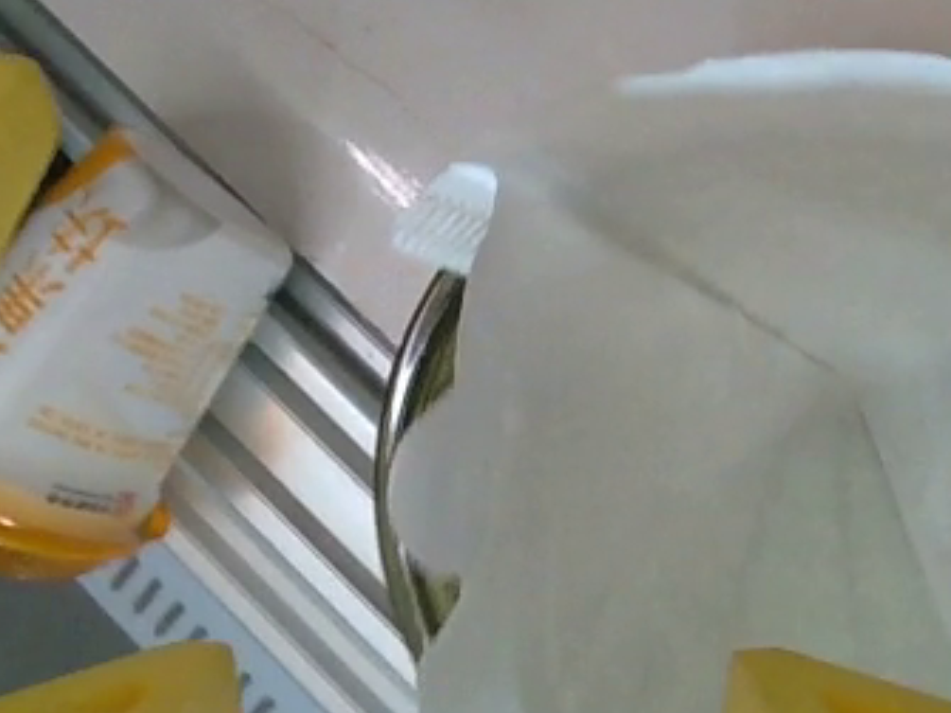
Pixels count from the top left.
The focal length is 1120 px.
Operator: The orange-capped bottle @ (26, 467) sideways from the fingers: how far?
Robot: left by 11.5 cm
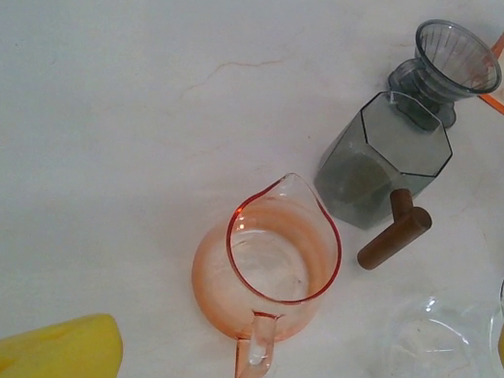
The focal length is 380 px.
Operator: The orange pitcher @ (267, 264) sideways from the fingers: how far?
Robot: left by 3.3 cm
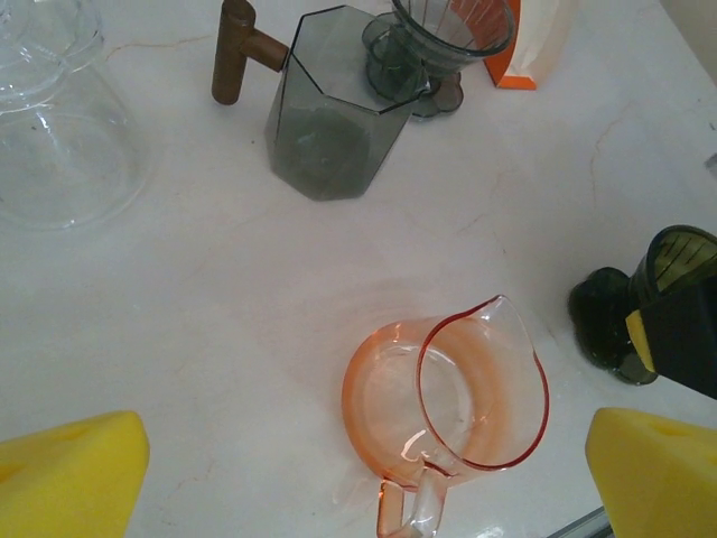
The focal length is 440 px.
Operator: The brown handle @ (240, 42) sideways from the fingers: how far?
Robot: left by 7.5 cm
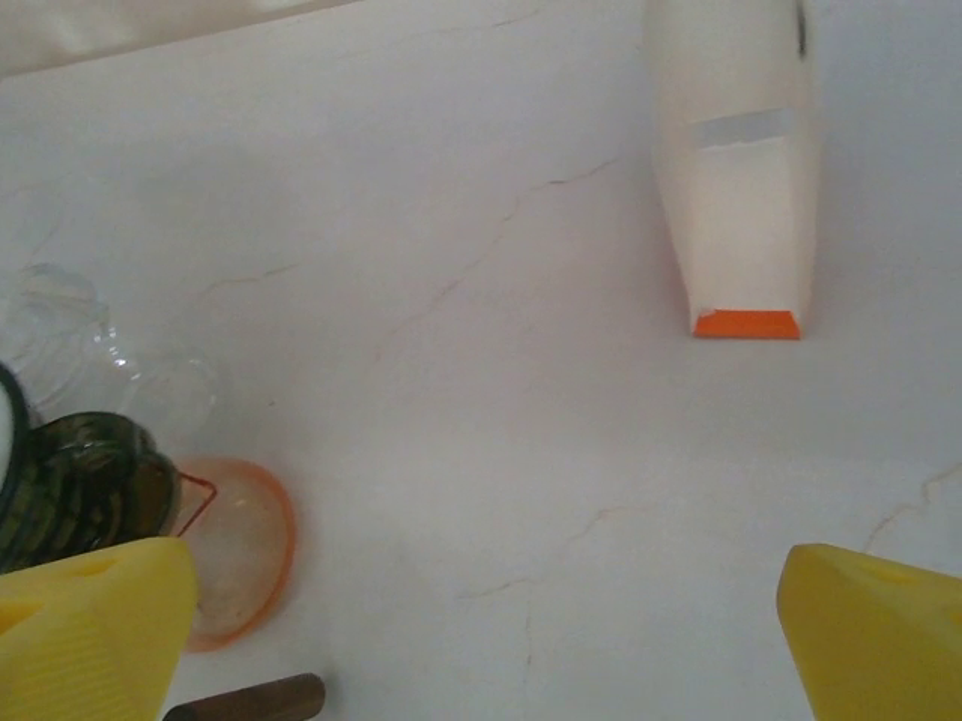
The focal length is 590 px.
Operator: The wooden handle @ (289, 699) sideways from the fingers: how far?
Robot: left by 8.5 cm
